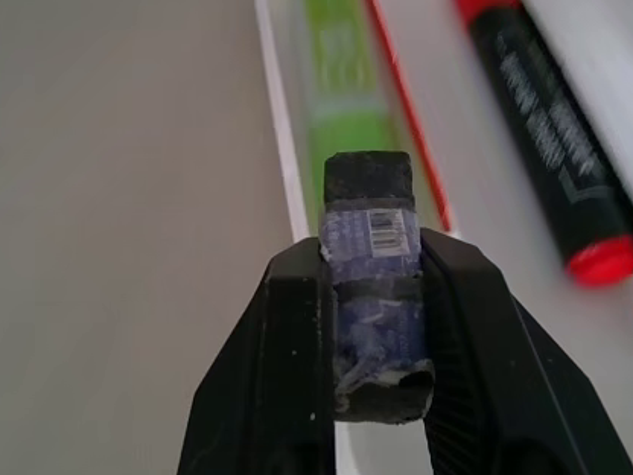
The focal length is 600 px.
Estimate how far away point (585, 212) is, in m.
0.151
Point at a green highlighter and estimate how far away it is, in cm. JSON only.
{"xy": [338, 64], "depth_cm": 19.1}
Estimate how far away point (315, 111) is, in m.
0.184
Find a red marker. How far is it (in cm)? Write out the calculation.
Pixel: (542, 165)
Edge pixels: (509, 132), (571, 106)
Apparent size = √((571 - 509)² + (132 - 106)²) = 67 px
Real size ≈ 1.8 cm
Distance = focal length × real size / apparent size = 600 × 1.8 / 67 = 16.1 cm
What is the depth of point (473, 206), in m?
0.176
